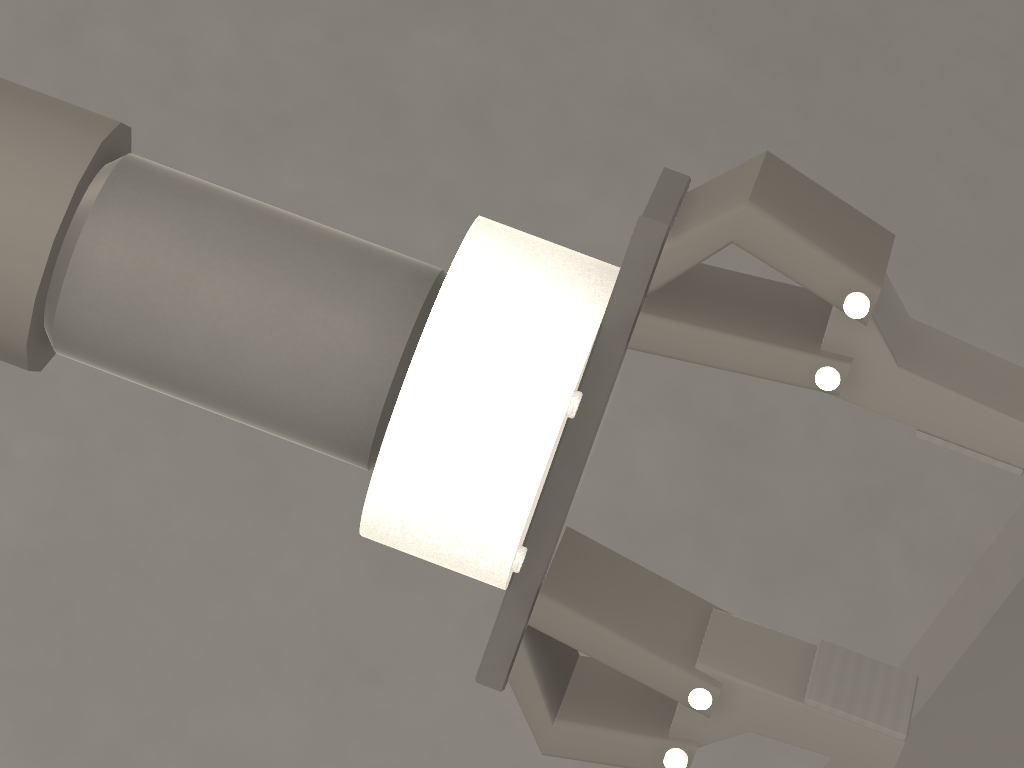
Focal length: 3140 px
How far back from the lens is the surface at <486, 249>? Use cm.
57
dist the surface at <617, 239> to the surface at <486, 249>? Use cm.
148
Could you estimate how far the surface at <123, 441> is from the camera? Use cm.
186
